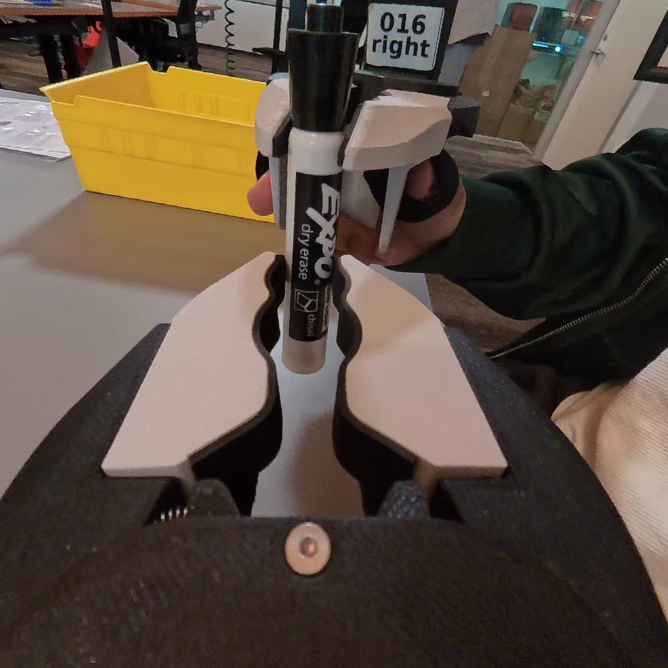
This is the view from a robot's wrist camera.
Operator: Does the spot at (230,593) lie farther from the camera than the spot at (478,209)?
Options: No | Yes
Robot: No
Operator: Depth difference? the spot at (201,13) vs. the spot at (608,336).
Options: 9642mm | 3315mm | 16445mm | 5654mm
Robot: 3315mm
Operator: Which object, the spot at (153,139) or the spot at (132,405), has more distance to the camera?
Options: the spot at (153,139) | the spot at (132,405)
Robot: the spot at (153,139)
